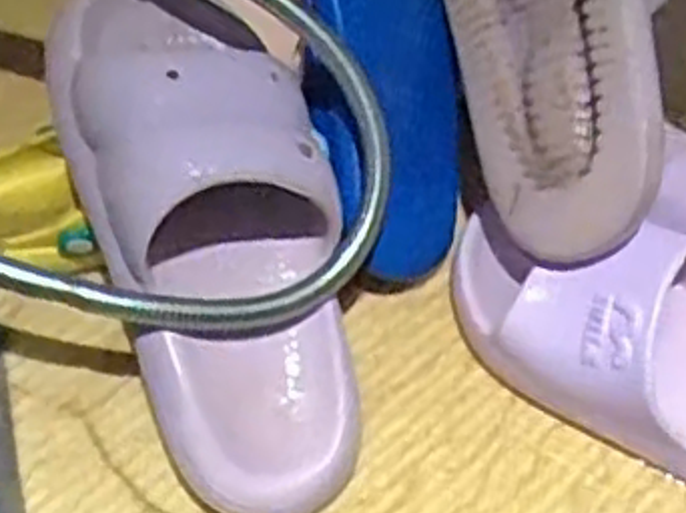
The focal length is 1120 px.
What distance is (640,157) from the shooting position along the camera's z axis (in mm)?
501

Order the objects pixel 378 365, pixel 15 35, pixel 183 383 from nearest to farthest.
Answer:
pixel 183 383
pixel 378 365
pixel 15 35

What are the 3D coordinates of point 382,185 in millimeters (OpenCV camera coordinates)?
(19, -34, 530)

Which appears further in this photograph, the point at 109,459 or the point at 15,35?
the point at 15,35

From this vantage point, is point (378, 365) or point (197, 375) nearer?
point (197, 375)

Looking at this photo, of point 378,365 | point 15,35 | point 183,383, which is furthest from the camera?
point 15,35

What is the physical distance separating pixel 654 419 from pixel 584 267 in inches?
3.06

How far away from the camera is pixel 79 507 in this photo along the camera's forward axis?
525 millimetres

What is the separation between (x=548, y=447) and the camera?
54.3cm

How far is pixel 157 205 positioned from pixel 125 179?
0.075 ft

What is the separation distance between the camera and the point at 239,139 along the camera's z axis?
49.3cm

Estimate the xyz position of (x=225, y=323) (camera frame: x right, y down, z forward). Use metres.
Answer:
(-0.052, 0.030, 0.504)

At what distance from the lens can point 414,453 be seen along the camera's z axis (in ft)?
1.768

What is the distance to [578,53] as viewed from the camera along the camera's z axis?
0.521 metres

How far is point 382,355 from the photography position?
0.568 m

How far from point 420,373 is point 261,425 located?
0.095 m

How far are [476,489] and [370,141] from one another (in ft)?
0.572

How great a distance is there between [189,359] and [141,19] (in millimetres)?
172

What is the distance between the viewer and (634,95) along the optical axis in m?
0.501

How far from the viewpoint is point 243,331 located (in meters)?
0.509

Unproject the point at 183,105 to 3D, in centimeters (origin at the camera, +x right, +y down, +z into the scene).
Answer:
(-6.9, -6.6, 49.5)

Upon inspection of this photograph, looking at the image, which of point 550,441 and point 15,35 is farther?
point 15,35

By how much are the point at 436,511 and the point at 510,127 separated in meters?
0.189
